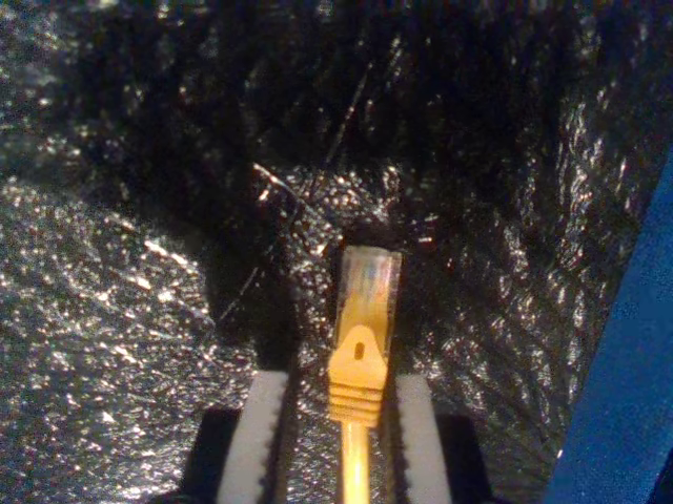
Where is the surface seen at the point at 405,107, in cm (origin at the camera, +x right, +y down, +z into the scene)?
(1.1, -2.6, 11.6)

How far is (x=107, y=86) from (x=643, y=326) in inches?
5.16

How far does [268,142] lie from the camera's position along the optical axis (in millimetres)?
116

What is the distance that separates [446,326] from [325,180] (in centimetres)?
4.8

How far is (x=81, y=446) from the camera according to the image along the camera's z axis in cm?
15.2

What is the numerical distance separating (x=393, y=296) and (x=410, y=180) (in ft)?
0.080

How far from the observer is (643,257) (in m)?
0.146

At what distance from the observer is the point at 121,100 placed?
0.109m

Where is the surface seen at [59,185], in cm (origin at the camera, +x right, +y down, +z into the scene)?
(-5.1, -1.2, 11.6)

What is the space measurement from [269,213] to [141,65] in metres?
0.035

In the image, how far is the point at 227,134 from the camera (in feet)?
0.375

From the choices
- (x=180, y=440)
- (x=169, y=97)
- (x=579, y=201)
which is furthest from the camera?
(x=180, y=440)

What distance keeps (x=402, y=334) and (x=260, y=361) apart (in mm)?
33

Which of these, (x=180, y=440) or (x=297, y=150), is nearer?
(x=297, y=150)

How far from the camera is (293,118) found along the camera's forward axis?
0.375 feet

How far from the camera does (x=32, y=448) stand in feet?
0.491

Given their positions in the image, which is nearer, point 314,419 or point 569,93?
point 569,93

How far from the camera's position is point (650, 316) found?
156mm

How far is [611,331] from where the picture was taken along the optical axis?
15.7 centimetres

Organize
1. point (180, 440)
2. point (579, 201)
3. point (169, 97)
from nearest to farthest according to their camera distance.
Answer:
point (169, 97)
point (579, 201)
point (180, 440)

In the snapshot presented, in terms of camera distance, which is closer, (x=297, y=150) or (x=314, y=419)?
(x=297, y=150)

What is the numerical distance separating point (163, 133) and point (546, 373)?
109 mm

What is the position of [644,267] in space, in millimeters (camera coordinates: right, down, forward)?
(68, 4, 147)
